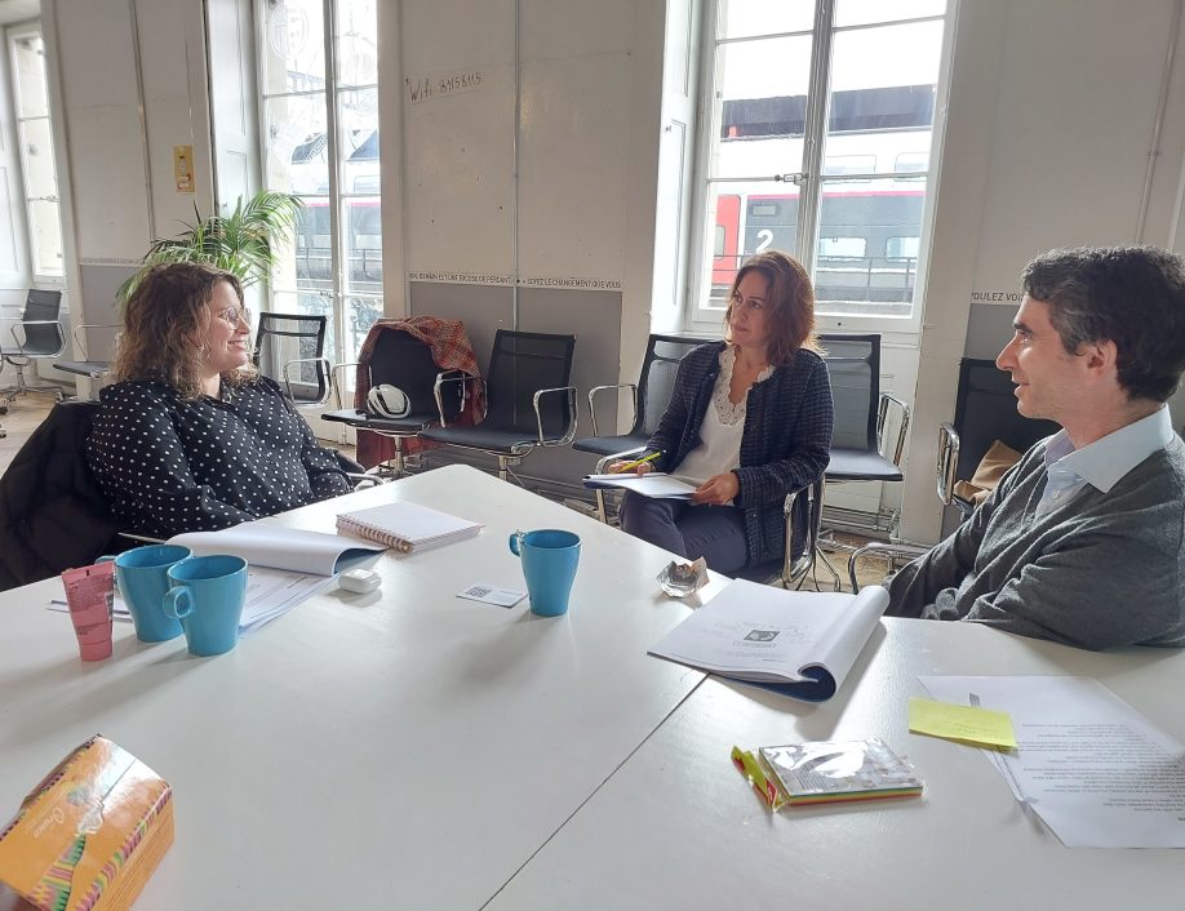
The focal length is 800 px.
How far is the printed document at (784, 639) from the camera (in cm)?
102.5
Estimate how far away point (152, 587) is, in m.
0.988
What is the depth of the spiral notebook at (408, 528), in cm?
142.1
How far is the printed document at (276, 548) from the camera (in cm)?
126.1
